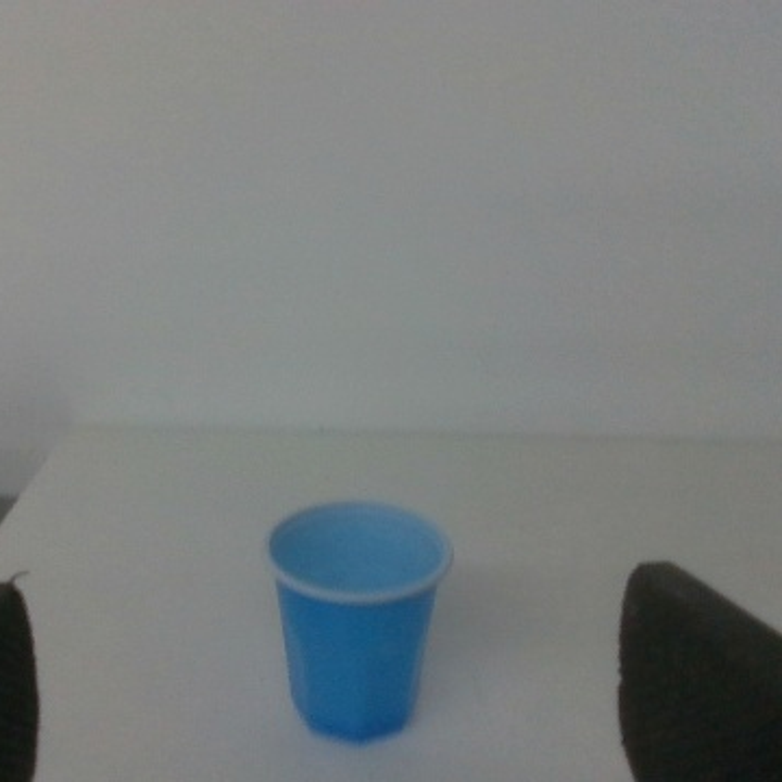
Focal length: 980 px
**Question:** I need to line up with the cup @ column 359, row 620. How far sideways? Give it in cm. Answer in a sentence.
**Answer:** Seen from the wrist camera, the cup @ column 359, row 620 is offset from the fingertips by 1.8 centimetres to the right.

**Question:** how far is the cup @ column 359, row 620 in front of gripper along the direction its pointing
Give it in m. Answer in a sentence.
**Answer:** For the fingertips to be even with the cup @ column 359, row 620, the arm must advance 0.197 metres.

